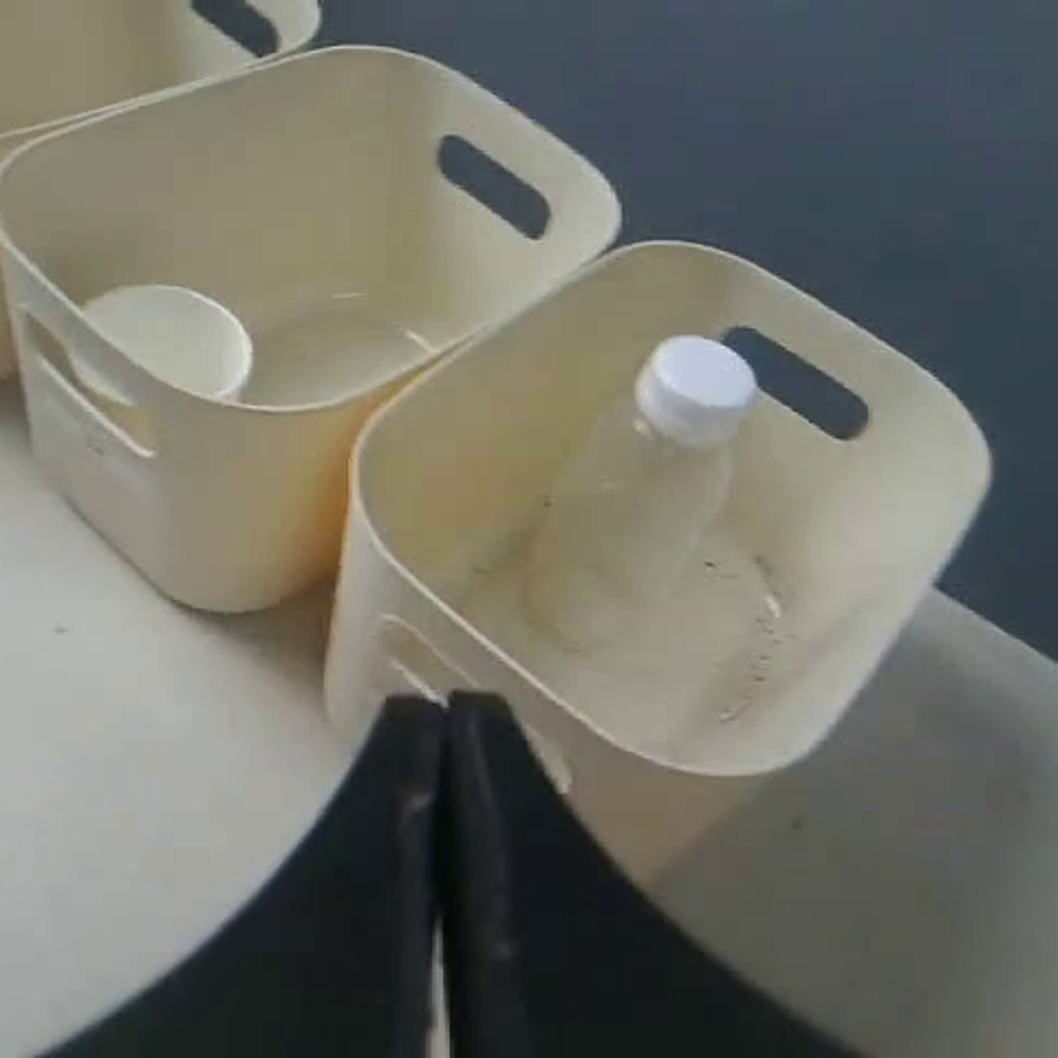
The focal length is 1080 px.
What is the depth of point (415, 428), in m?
0.402
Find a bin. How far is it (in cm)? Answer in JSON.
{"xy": [287, 192], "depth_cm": 55.1}
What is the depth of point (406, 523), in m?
0.444
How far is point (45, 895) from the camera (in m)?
0.385
